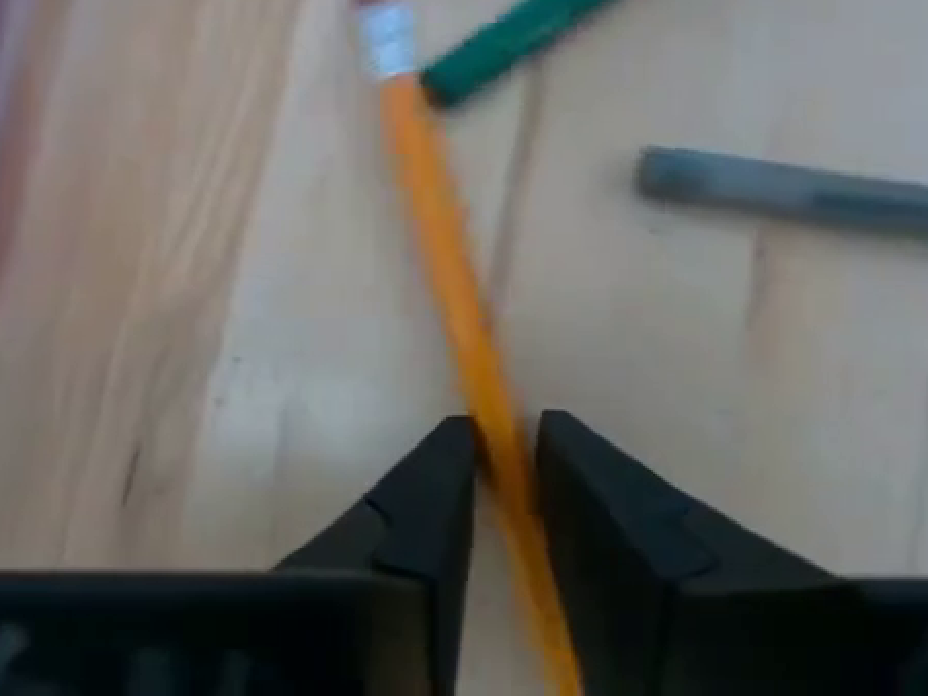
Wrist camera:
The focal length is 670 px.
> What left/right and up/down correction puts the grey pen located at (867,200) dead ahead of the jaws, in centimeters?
5.2 to the right and 4.0 up
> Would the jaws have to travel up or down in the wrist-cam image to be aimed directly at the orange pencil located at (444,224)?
up
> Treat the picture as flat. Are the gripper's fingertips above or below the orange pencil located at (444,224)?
below
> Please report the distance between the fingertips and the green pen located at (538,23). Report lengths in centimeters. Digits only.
6.7
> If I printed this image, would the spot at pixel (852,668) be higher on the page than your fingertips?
no
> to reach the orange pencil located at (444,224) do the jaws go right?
no
